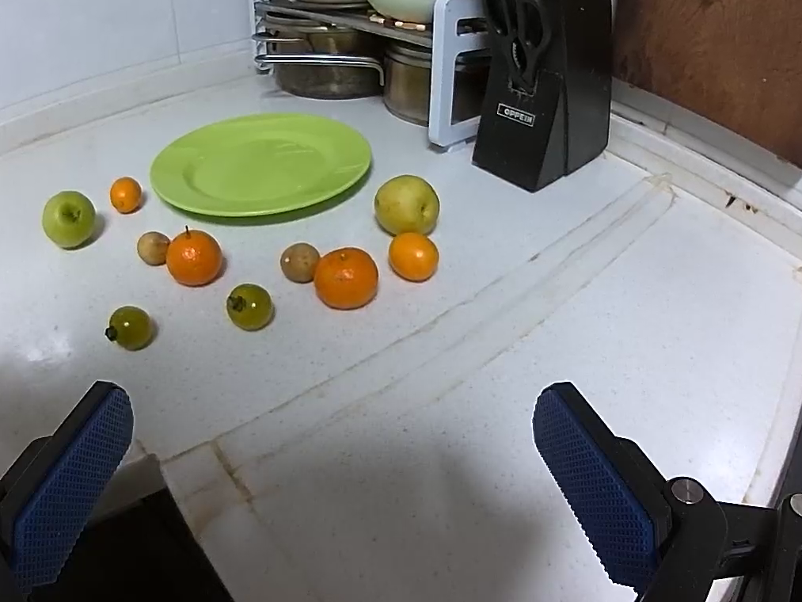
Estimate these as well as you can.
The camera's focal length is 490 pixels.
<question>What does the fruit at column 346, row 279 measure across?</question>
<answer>about 0.04m</answer>
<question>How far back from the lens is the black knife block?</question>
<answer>about 0.42m</answer>
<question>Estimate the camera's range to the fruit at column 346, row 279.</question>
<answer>about 0.31m</answer>
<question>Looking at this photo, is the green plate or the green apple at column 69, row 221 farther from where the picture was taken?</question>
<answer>the green plate</answer>
